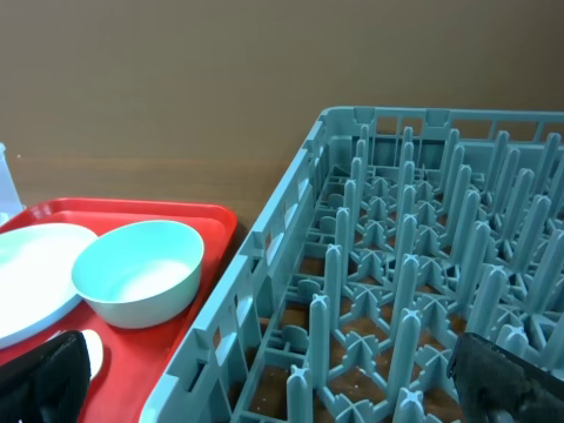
<question>Who is nearer to the camera, the empty bowl seen at (140,273) or the surface at (437,309)?</question>
<answer>The surface at (437,309)</answer>
<question>Is the surface at (112,342) more in the foreground than the surface at (121,213)? Yes or no?</question>
<answer>Yes</answer>
<question>distance camera the surface at (314,75)
A rough figure will do.</question>
<answer>567 mm</answer>
